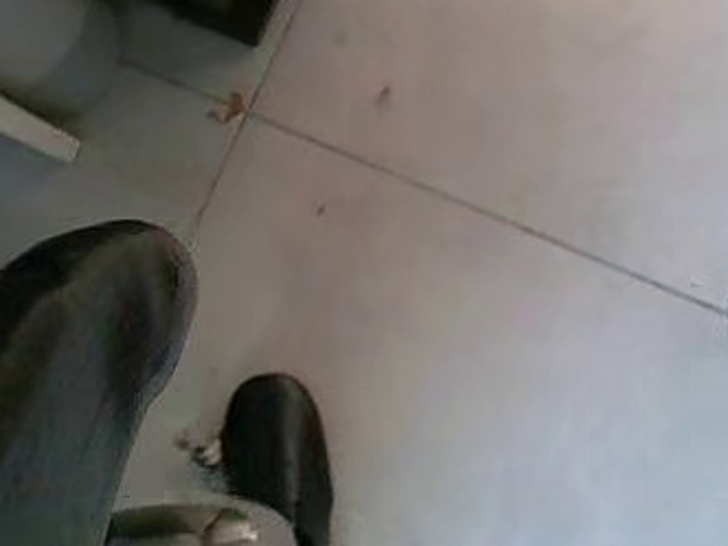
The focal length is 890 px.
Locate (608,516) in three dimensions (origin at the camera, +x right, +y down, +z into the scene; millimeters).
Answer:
(180, 178, 665)

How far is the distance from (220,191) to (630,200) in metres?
0.319

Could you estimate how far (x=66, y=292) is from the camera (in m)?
0.077

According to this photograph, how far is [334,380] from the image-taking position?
684mm

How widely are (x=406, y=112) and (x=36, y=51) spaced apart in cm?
27.3

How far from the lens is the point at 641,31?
0.686 meters

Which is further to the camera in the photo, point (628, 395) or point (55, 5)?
point (628, 395)

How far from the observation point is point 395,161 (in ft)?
2.261

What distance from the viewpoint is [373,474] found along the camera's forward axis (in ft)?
2.224

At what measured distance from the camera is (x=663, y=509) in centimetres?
66.4

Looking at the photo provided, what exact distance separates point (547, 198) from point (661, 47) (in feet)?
0.510

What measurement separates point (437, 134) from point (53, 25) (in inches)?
11.37

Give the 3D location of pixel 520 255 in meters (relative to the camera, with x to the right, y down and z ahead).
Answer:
(0.121, -0.014, 0.680)

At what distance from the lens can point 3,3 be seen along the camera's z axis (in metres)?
0.513

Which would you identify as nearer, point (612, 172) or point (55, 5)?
point (55, 5)

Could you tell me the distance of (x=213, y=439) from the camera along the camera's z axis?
2.284 ft

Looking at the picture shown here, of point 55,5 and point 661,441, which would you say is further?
point 661,441

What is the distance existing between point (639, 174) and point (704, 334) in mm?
131

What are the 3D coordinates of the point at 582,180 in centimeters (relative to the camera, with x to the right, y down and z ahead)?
(17.0, -7.1, 68.1)

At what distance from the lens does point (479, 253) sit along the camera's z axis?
26.84 inches

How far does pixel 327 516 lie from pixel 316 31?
14.45 inches
